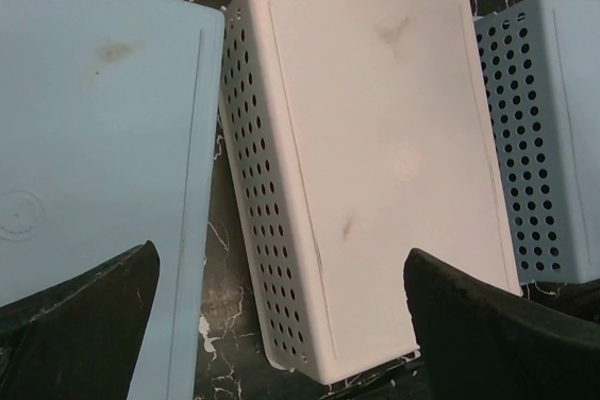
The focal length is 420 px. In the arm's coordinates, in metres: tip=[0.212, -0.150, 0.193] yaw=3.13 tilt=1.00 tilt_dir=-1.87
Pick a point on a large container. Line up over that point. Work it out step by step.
Large container: pixel (356, 119)
Spot straight below the gripper: (210, 248)
Error right in the picture ≈ 0.098 m
Error up in the picture ≈ 0.086 m
Picture right, in the arm's axes = (cos(yaw), sin(yaw)) = (cos(3.13), sin(3.13)) = (-1.000, 0.012)
Picture up, in the arm's axes = (-sin(yaw), cos(yaw)) = (-0.012, -1.000)
Move = error right · picture right + error up · picture up = 0.098 · (-1.000, 0.012) + 0.086 · (-0.012, -1.000) = (-0.099, -0.085) m
Target = tip + move = (0.212, -0.150) + (-0.099, -0.085) = (0.113, -0.235) m
Distance to move = √((-0.099)² + (-0.085)²) = 0.130 m
Lined up before moving (within 0.02 m)? 0.130 ≥ 0.02, so no
